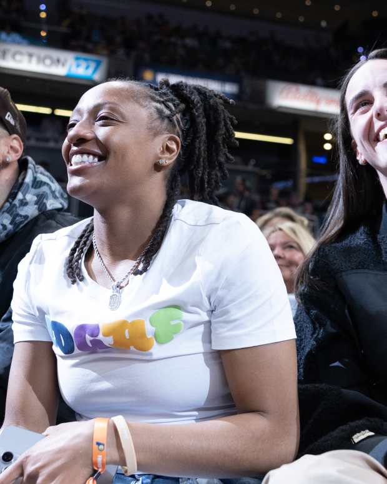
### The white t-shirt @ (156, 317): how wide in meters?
About 0.5 metres, judging by the image.

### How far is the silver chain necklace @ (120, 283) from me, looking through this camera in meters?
Around 1.5 metres.

